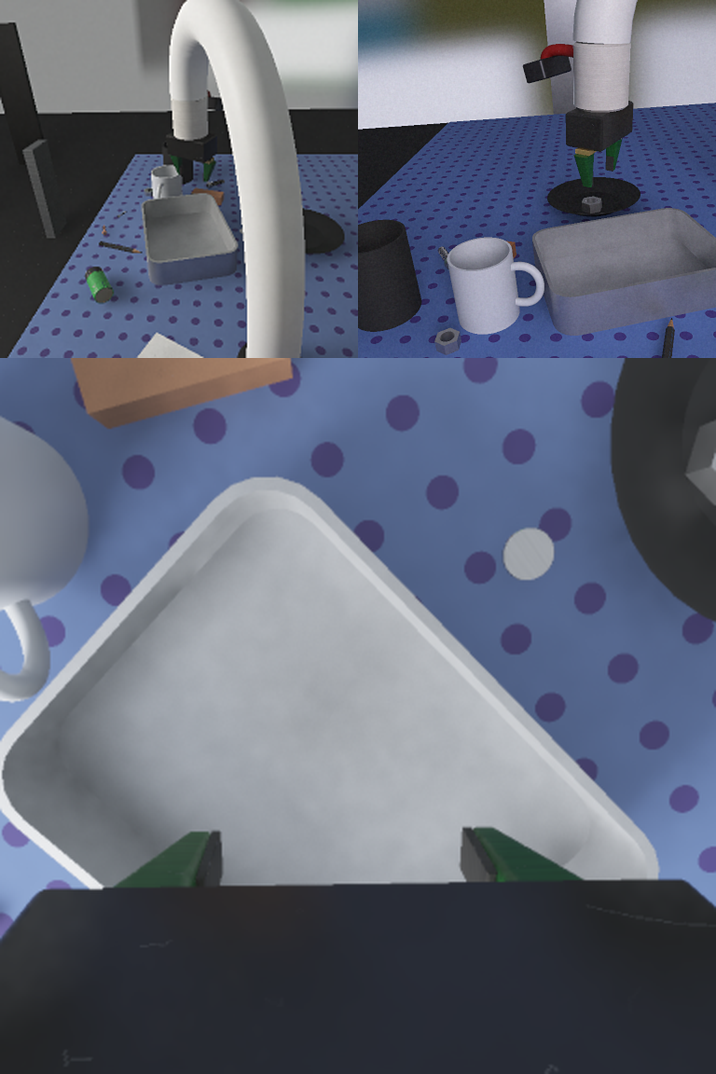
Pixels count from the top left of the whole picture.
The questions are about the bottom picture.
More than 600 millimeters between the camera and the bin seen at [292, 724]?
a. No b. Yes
a. No
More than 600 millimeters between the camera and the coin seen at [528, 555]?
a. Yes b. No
b. No
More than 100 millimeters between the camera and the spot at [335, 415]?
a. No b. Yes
b. Yes
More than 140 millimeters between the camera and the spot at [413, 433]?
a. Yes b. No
a. Yes
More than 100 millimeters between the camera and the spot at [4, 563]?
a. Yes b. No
a. Yes
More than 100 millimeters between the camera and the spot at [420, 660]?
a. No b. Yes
b. Yes
